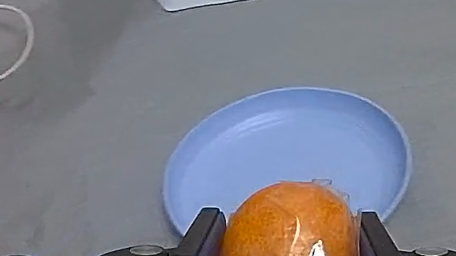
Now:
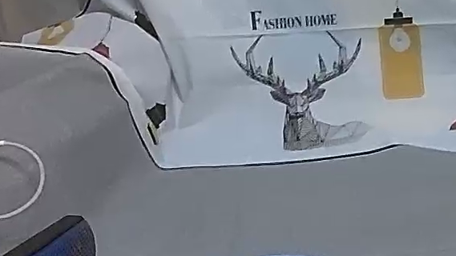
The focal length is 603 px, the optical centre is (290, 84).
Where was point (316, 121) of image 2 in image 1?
out of view
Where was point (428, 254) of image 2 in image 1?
[444, 80]
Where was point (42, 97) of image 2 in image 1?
out of view
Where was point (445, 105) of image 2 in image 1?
out of view
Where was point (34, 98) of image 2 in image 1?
out of view
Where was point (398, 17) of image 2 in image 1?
out of view
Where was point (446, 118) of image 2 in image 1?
out of view
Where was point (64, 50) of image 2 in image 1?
out of view
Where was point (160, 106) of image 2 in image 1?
out of view
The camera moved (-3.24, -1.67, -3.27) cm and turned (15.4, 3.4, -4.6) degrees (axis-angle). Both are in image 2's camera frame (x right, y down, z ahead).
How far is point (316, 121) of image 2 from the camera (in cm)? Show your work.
Same point in image 1: out of view, so can't triangulate
Estimated depth ≈ 84.6 cm
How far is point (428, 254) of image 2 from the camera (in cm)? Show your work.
Same point in image 1: (444, 80)
Lens distortion: too large to triangulate
Estimated depth ≈ 58.0 cm
